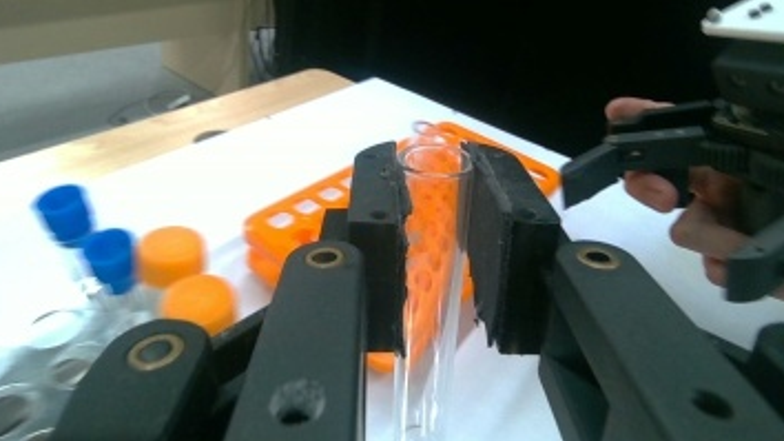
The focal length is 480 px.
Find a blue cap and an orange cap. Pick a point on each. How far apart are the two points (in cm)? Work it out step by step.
Blue cap: at (107, 244), depth ≈ 15.8 cm
Orange cap: at (198, 302), depth ≈ 12.8 cm
Offset across the image ≈ 4.3 cm
Depth offset = 15.8 - 12.8 = 3.0 cm
Distance = sqrt(offset across the image^2 + depth offset^2) = sqrt(4.3^2 + 3.0^2) = 5.2 cm
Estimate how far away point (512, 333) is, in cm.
8.5
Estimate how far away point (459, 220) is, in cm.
9.7
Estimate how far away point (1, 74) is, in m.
1.888
